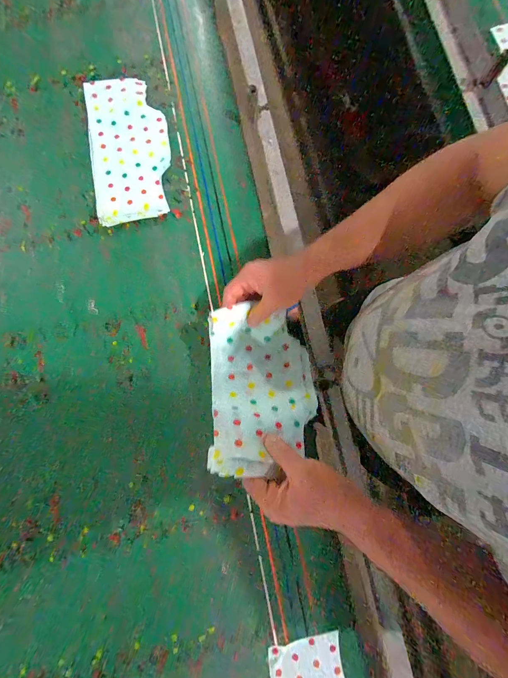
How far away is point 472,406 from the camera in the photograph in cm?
24.6

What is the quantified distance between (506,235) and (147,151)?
1.898ft

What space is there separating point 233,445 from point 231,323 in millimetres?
170

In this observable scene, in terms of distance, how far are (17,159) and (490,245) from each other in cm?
79.7

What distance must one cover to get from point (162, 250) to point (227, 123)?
1.049ft

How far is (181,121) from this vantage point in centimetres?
59.0

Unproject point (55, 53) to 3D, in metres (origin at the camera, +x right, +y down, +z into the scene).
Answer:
(-0.404, -0.582, 0.604)

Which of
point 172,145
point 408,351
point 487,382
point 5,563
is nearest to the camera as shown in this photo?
point 487,382

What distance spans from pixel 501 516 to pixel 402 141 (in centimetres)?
84.5

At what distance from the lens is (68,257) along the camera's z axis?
0.559 m

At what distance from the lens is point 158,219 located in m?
0.556

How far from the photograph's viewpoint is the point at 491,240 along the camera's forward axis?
236 millimetres

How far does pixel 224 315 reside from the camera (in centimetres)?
43.8

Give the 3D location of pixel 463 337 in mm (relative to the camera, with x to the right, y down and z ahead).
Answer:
(176, -1, 255)

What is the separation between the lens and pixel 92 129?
573mm

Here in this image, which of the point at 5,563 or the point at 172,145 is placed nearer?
the point at 5,563

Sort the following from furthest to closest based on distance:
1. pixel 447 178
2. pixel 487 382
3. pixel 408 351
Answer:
pixel 447 178
pixel 408 351
pixel 487 382

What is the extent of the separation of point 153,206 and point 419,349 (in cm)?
49.4

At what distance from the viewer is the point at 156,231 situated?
0.556 metres

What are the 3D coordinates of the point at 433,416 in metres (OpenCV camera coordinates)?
(0.171, 0.074, 0.288)

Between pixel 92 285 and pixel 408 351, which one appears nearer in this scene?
pixel 408 351

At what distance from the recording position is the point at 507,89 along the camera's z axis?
0.620 metres

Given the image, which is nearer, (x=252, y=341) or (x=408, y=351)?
(x=408, y=351)
